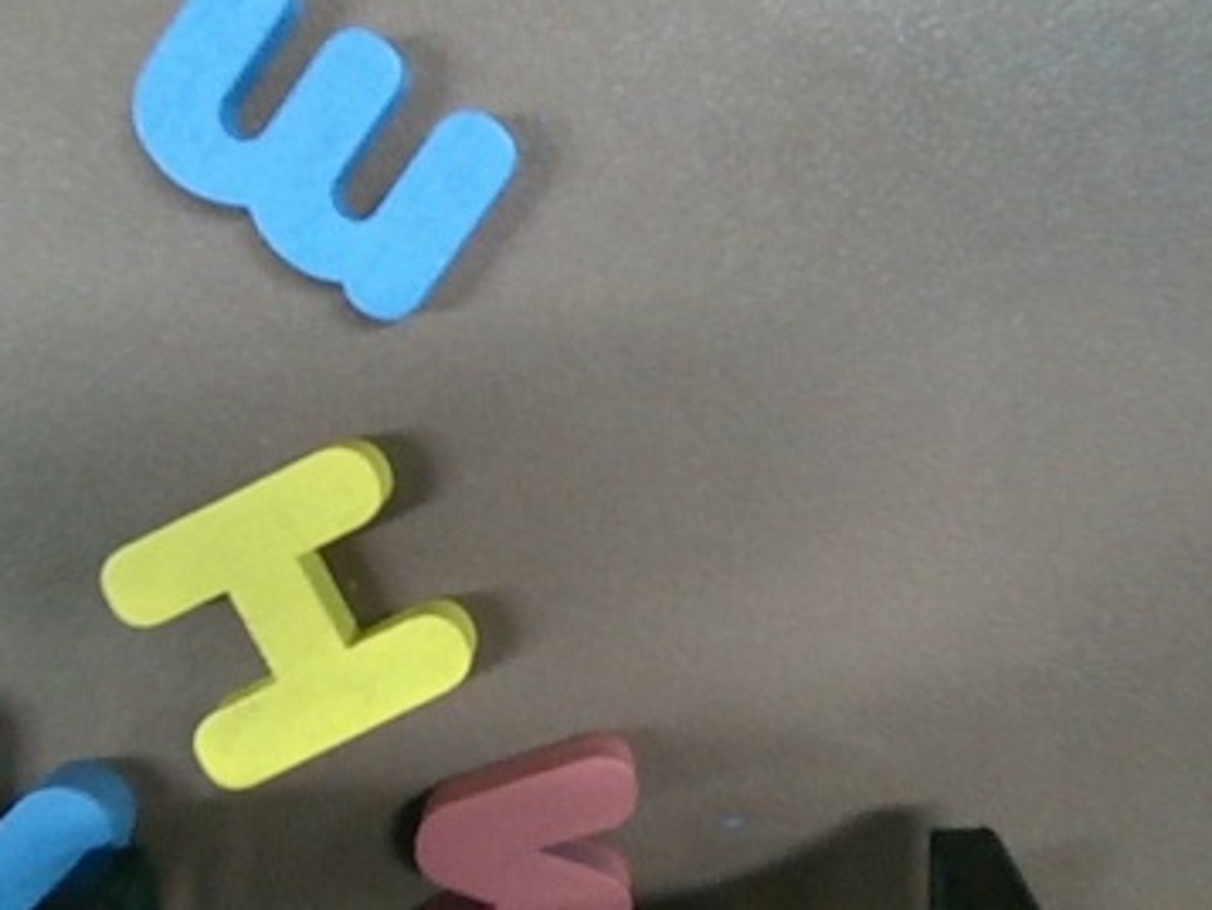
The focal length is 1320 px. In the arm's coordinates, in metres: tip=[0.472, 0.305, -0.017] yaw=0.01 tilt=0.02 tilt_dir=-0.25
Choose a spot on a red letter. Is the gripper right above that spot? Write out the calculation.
Red letter: pixel (524, 857)
Where the gripper would land: (544, 850)
Gap right in the picture ≈ -0.001 m
Gap up in the picture ≈ 0.009 m
Picture right, in the arm's axes = (cos(yaw), sin(yaw)) = (cos(0.01), sin(0.01)) = (1.000, 0.010)
Picture up, in the arm's axes = (-sin(yaw), cos(yaw)) = (-0.010, 1.000)
Move = gap right * picture right + gap up * picture up = -0.001 * (1.000, 0.010) + 0.009 * (-0.010, 1.000) = (-0.001, 0.009) m
New position = tip + move = (0.472, 0.305) + (-0.001, 0.009) = (0.471, 0.314) m
Length of the move = sqrt((-0.001)^2 + 0.009^2) = 0.009 m
Lined up (within 0.02 m)? 0.009 < 0.02, so yes
